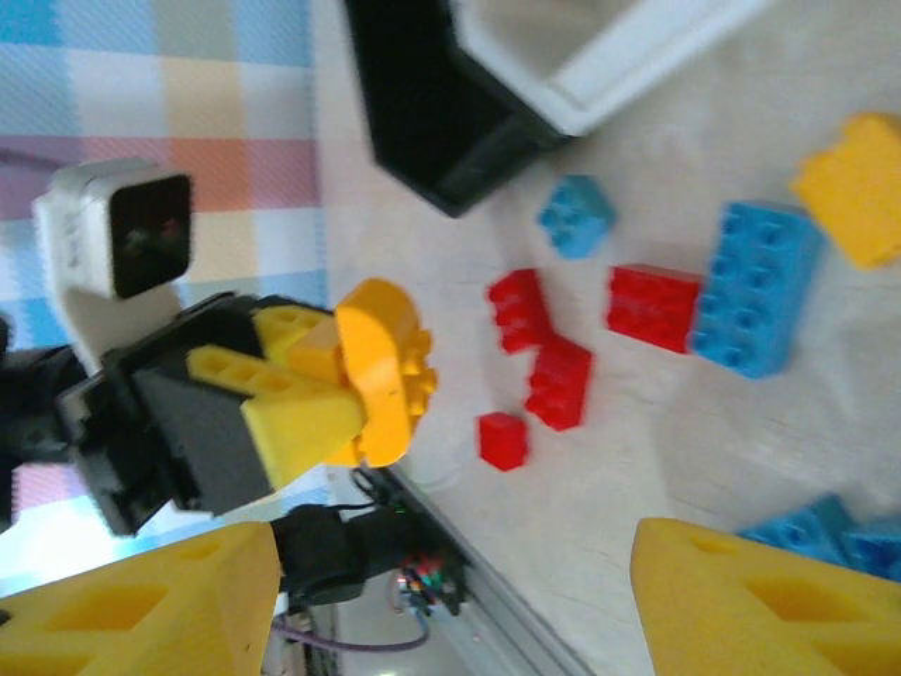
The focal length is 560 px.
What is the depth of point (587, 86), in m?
0.23
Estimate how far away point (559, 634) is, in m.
0.39
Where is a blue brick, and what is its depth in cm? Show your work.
Position in the image: (770, 245)
Endpoints: (730, 368), (781, 206)
Apparent size = sqrt((781 - 730)^2 + (368 - 206)^2) = 170 px
Actual size ≈ 6.3 cm
Depth = focal length * actual size / apparent size = 560 * 6.3 / 170 = 20.8 cm
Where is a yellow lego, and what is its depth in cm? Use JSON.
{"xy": [849, 183], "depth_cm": 17.7}
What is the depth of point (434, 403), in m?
0.50
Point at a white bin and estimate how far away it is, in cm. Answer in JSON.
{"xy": [577, 59], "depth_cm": 23.1}
